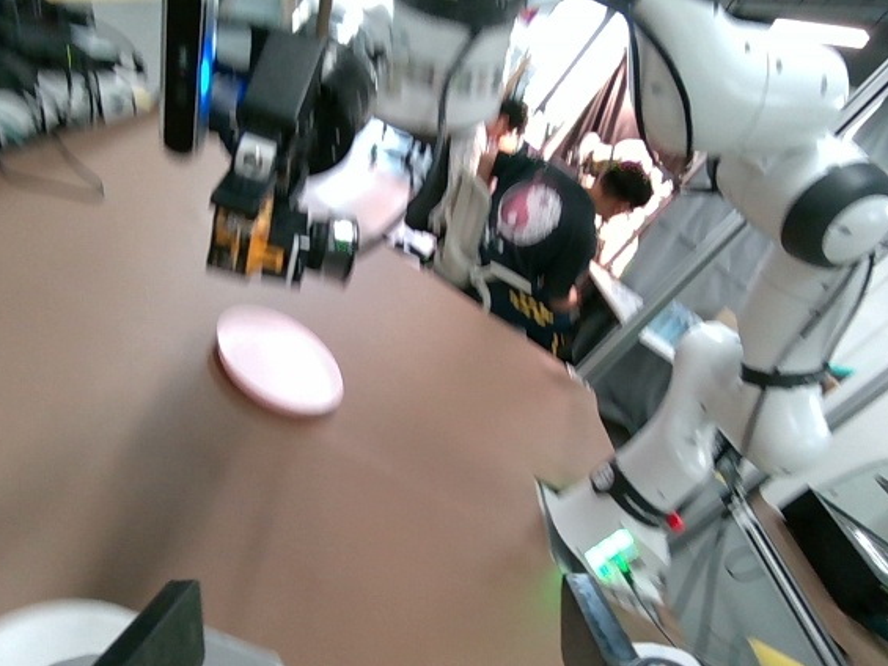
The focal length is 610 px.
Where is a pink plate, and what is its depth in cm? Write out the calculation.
Position in the image: (274, 358)
Edge pixels: (218, 322), (340, 403)
Size in pixels = √((340 − 218)² + (403 − 322)²) = 146 px
True size ≈ 20.0 cm
Distance = focal length × true size / size in pixels = 610 × 20.0 / 146 = 83.6 cm
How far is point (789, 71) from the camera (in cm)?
50.2
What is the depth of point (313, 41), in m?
0.40
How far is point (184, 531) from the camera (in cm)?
57.5
